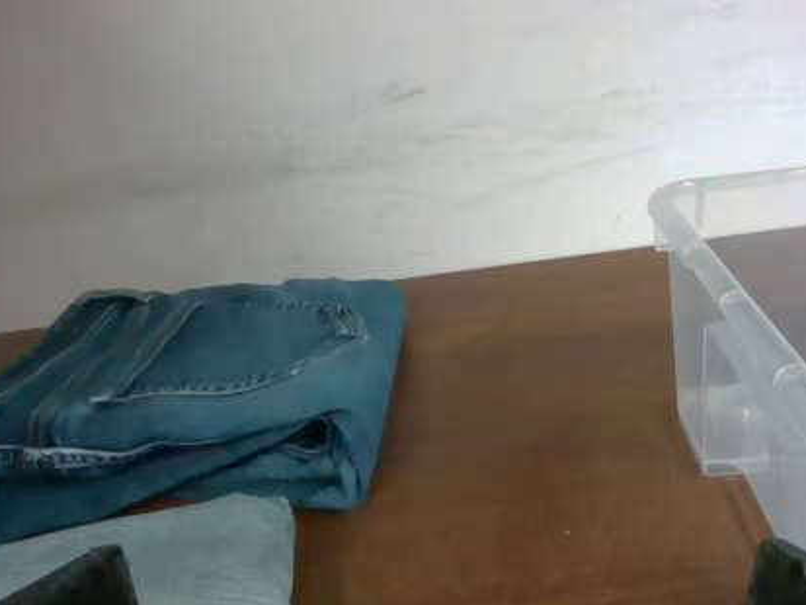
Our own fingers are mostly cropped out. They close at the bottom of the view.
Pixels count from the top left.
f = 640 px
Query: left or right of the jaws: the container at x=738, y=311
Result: Right
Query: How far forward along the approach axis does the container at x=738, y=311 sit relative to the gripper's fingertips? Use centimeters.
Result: 14 centimeters
